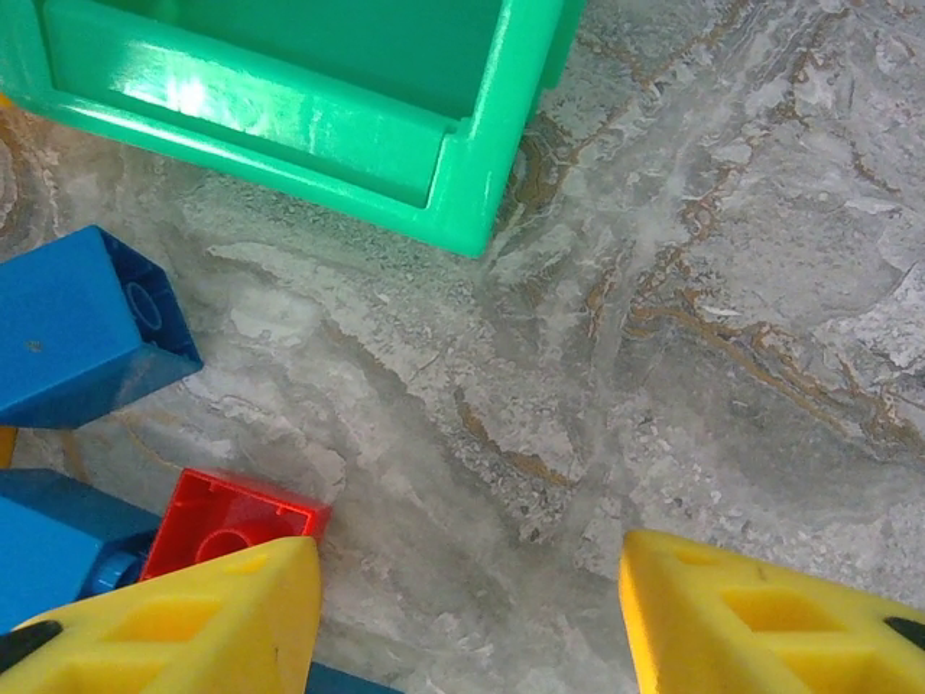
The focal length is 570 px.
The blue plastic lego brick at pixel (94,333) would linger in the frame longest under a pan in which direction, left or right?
Left.
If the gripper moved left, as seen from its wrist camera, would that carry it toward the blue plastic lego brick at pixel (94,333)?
Yes.
